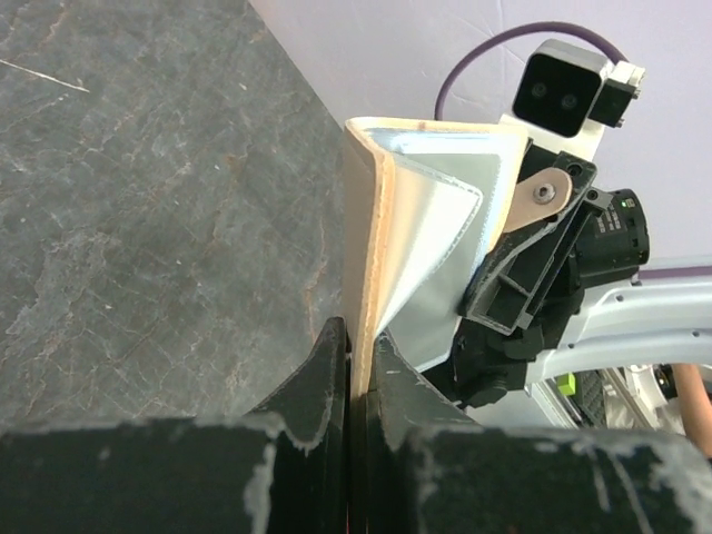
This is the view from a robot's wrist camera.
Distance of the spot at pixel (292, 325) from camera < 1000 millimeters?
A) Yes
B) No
A
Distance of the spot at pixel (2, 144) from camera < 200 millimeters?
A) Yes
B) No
B
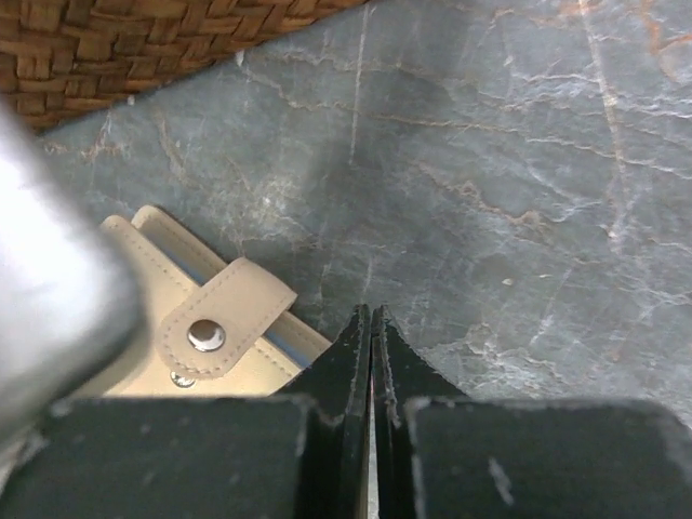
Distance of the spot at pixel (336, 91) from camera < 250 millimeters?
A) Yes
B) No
A
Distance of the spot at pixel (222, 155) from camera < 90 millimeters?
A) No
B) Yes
A
